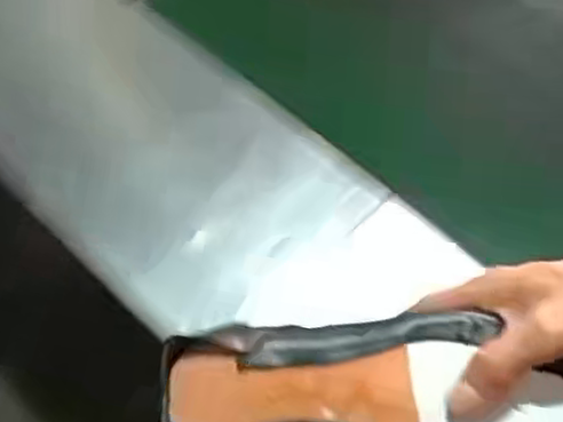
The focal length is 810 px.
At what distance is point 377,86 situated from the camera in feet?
4.25

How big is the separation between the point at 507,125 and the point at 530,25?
203 millimetres

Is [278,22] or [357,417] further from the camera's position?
[278,22]

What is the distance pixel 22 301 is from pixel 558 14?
3.271ft

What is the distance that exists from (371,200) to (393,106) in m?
0.59

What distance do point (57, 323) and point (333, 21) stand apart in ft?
2.35

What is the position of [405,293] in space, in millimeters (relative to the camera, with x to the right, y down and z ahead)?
(114, 76, 736)

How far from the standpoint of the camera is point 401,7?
3.872 ft

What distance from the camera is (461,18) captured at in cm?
116.7

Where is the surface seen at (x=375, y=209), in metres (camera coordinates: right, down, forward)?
(0.089, -0.001, 0.757)

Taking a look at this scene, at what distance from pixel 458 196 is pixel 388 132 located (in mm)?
171

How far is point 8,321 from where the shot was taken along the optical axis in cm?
144.2

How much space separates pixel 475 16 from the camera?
3.788 ft

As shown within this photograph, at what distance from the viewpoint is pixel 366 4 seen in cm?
119.1

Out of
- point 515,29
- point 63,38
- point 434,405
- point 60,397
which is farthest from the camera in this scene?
point 63,38

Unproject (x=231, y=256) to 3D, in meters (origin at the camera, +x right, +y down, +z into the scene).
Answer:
(-0.044, 0.042, 0.757)

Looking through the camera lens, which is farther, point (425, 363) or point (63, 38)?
point (63, 38)

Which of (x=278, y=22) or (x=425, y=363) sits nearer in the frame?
(x=425, y=363)

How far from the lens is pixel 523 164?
1.32 m

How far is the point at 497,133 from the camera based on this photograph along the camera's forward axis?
1303 millimetres

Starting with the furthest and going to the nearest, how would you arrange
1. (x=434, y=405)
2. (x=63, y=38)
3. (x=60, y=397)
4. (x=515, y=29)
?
(x=63, y=38), (x=60, y=397), (x=515, y=29), (x=434, y=405)

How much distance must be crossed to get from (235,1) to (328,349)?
0.85 metres

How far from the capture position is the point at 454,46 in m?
1.21
